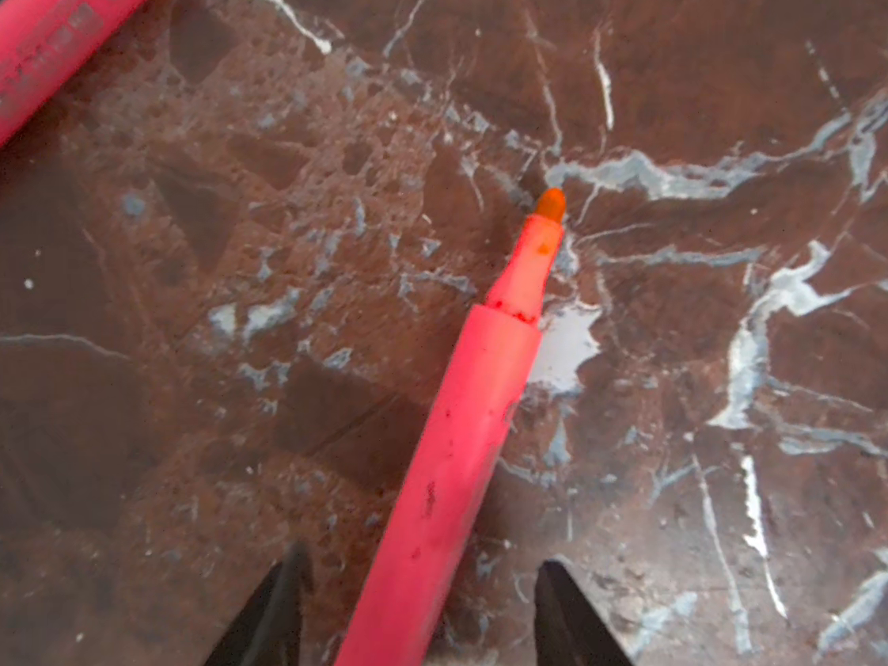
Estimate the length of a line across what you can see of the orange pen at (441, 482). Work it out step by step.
True size ≈ 1.5 cm
Opposite edges: (407, 470), (482, 498)
Apparent size = √((482 − 407)² + (498 − 470)²) = 80 px
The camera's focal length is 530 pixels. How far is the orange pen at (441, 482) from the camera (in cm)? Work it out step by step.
Distance = focal length × true size / apparent size = 530 × 1.5 / 80 = 9.9 cm
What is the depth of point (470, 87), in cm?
11.5
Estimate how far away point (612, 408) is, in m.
0.11
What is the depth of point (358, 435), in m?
0.11
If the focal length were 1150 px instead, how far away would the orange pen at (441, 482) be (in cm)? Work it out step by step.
Distance = focal length × true size / apparent size = 1150 × 1.5 / 80 = 21.6 cm
